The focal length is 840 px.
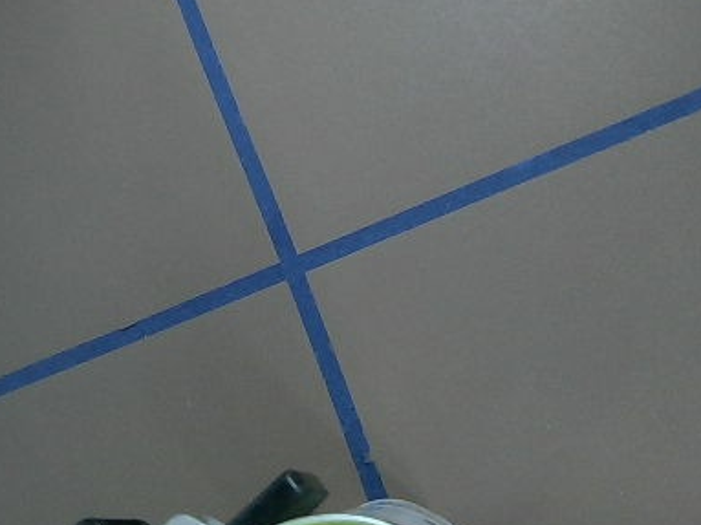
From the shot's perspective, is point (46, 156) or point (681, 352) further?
point (46, 156)

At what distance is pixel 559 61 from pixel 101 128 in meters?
0.247

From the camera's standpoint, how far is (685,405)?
40.3 cm

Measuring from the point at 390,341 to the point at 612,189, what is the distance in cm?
13.0

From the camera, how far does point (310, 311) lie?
434mm

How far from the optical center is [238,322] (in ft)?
1.438

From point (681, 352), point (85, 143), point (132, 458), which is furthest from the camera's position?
point (85, 143)

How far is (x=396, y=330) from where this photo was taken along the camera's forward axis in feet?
1.399

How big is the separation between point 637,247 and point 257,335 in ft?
0.626

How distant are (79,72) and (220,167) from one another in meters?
0.105

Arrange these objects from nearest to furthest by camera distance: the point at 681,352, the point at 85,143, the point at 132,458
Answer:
the point at 681,352
the point at 132,458
the point at 85,143

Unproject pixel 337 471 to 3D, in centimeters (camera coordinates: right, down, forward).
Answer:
(-0.7, 10.4, 41.9)

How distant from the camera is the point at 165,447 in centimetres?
43.3

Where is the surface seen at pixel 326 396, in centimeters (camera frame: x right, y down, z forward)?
(-1.2, 6.7, 42.6)

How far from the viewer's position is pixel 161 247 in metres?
0.451

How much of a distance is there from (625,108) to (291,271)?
18.3 cm

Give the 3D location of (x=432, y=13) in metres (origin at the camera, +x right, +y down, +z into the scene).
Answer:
(0.043, -0.130, 0.449)

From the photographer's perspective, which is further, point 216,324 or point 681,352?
point 216,324

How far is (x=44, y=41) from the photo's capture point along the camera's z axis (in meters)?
0.480

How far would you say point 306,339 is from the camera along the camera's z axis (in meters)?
0.432

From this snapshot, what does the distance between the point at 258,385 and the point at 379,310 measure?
7.3 cm

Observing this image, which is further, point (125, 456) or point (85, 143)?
point (85, 143)

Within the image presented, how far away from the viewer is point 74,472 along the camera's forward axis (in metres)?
0.438
